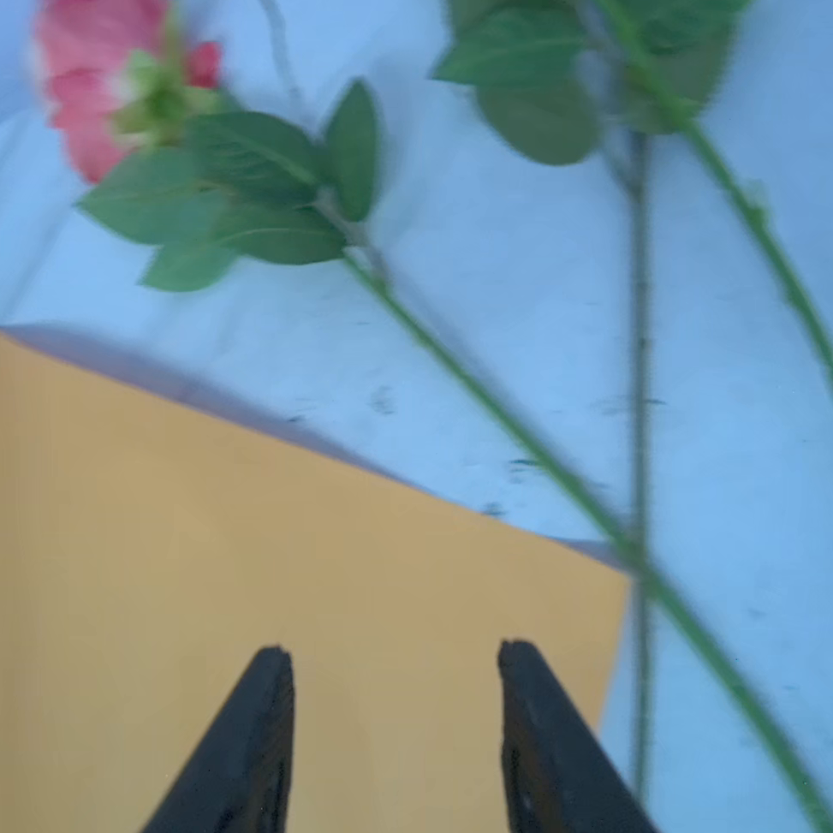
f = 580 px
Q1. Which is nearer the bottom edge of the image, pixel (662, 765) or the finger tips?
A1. pixel (662, 765)

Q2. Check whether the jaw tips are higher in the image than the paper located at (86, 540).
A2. no

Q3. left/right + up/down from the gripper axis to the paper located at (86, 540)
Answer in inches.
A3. 5.2 inches left and 4.0 inches down

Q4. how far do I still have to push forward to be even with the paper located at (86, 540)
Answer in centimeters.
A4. 13.2 centimeters

